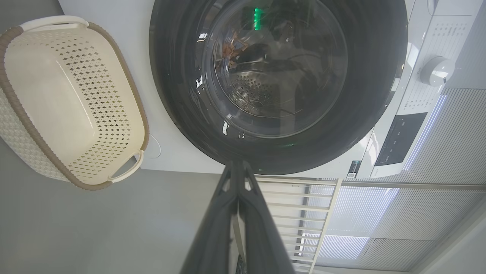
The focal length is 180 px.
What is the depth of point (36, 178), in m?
0.34
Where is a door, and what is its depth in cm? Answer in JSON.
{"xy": [182, 76], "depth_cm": 37.8}
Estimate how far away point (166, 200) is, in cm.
80.9
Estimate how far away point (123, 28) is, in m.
0.37
